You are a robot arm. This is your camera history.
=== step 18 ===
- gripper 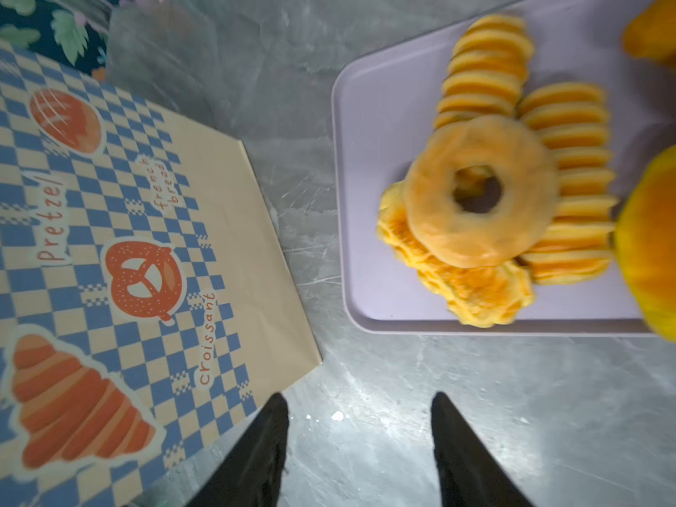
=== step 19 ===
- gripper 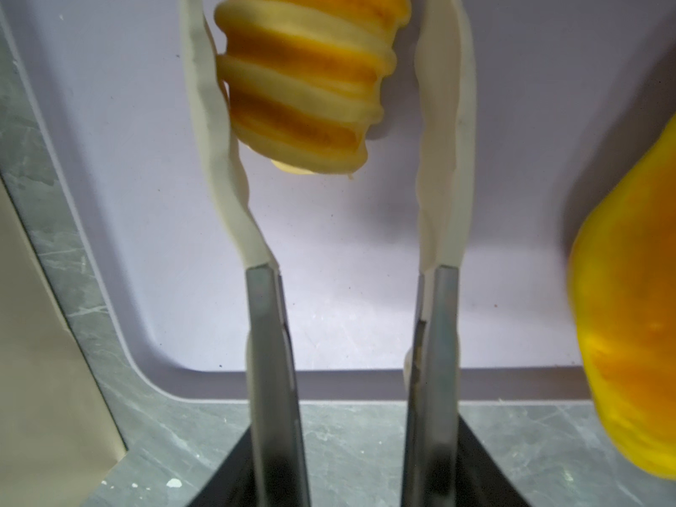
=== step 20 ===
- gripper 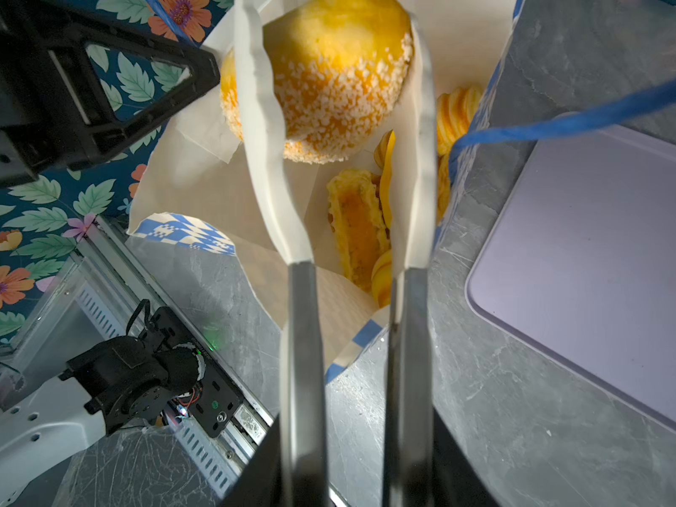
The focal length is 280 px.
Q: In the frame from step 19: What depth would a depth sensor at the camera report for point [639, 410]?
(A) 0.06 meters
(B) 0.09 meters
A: (B)
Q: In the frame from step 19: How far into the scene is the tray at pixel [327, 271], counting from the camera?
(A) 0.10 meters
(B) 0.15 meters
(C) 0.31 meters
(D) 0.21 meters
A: (B)
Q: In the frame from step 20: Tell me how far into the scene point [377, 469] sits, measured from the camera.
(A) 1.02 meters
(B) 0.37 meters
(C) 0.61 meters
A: (B)
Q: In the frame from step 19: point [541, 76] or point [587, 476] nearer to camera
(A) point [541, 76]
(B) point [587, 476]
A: (A)
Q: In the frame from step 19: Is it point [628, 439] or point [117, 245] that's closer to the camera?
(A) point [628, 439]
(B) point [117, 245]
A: (A)
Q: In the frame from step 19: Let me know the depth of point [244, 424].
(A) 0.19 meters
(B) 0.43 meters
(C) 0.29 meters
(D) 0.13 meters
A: (A)
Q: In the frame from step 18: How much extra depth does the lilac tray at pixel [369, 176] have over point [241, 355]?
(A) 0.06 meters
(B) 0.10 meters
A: (A)
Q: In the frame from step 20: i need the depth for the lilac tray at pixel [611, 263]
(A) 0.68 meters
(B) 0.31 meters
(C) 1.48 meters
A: (B)
